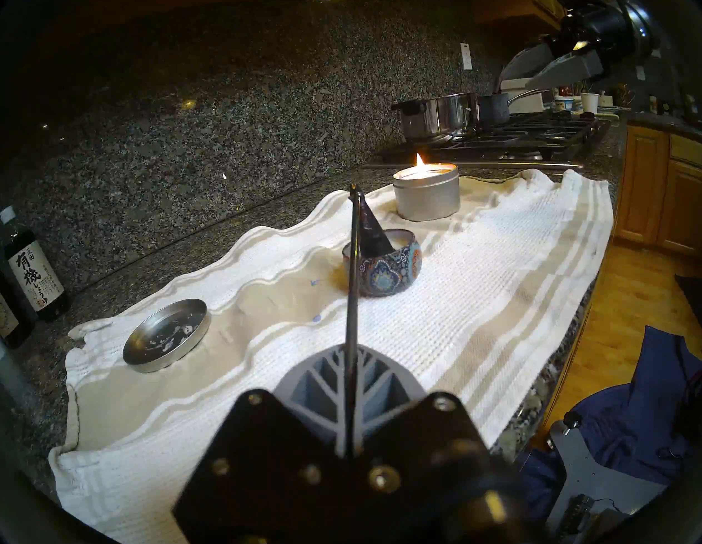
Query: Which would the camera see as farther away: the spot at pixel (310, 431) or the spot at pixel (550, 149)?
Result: spot at pixel (550, 149)
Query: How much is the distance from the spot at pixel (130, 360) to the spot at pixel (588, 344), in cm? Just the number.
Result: 154.6
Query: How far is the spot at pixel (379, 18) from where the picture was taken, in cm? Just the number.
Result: 68.9
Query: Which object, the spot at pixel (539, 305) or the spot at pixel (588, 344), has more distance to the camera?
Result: spot at pixel (588, 344)
